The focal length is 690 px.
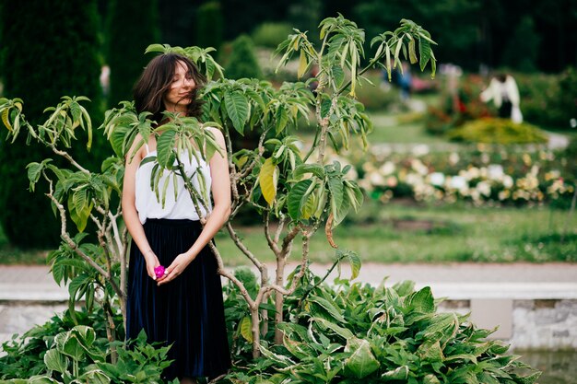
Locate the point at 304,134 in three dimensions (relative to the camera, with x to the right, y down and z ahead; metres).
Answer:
(0.44, -1.54, 18.53)

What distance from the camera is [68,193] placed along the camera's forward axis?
3398 mm

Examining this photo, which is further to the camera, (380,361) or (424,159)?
(424,159)

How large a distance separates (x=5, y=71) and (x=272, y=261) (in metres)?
3.57

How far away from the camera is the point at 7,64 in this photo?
294 inches

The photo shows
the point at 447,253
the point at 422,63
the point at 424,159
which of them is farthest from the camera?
the point at 424,159

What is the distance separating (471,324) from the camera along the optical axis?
11.7 feet

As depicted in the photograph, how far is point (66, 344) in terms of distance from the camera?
3.15 meters

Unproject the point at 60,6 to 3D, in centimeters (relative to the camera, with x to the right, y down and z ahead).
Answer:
(-244, -198, 735)

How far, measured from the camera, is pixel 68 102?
3.22m

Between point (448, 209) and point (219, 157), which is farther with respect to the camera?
point (448, 209)

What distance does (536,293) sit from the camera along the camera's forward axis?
4.65m

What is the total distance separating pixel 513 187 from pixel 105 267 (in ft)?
26.2

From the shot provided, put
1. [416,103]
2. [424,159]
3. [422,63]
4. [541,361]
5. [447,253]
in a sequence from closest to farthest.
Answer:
[422,63], [541,361], [447,253], [424,159], [416,103]

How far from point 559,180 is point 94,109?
679 centimetres

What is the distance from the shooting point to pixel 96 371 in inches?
116

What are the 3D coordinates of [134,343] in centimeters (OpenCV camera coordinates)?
(-72, 71, 322)

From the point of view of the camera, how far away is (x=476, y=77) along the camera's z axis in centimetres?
2608

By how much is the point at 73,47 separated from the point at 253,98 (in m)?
4.99

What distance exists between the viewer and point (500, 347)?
3506mm

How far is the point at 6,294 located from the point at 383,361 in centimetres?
276

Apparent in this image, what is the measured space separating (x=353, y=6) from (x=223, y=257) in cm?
4184

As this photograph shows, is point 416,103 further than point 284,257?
Yes
